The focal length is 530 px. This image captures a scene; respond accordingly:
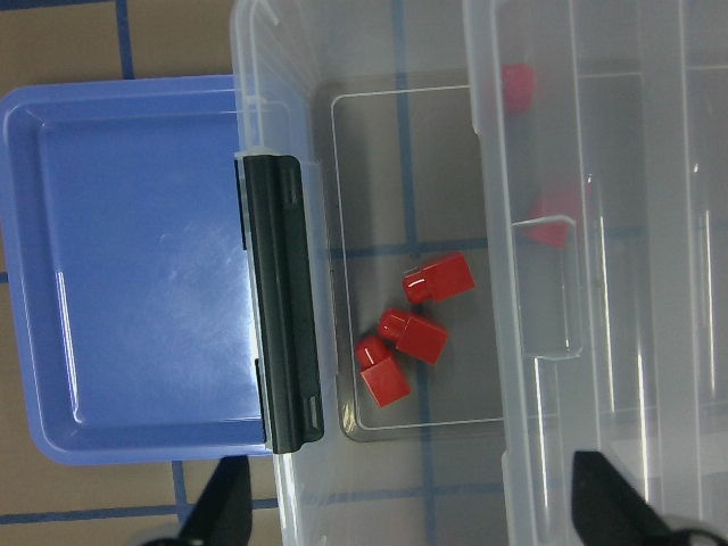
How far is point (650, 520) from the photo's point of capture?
0.110 meters

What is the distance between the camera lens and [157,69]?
1.507 ft

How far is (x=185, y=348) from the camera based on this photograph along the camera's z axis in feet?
1.600

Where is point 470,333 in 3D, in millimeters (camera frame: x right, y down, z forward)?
(95, 54, 486)

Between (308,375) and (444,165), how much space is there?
24.0cm

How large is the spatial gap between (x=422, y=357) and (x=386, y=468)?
0.416ft

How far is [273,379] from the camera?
31.1cm

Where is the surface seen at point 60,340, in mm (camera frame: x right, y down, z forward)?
(-282, 60, 485)

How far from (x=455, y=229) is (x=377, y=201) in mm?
75

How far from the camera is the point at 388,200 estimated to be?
18.58 inches

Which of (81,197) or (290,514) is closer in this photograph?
(290,514)

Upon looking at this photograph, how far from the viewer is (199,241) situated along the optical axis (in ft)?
1.562

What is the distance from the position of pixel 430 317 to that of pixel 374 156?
0.506ft

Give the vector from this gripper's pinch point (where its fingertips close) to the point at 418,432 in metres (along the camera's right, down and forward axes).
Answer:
(0.036, 0.091, 0.337)

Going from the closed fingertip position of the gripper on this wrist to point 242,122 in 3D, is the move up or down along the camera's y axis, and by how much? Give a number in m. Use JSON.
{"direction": "up", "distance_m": 0.144}

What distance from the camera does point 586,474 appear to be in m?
0.135

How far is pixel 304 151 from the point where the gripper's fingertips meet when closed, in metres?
0.314

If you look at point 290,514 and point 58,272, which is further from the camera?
point 58,272

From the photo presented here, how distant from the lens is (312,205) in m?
0.453

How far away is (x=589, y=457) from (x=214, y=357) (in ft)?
1.327

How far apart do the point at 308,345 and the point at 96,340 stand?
27.3 centimetres

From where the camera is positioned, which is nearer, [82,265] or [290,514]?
[290,514]

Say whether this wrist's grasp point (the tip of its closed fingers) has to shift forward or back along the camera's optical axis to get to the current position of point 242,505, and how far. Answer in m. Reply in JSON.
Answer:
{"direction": "back", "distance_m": 0.022}

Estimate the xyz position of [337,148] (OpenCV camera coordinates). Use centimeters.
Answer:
(-2.6, -11.2, 46.6)

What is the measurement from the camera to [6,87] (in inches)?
18.14
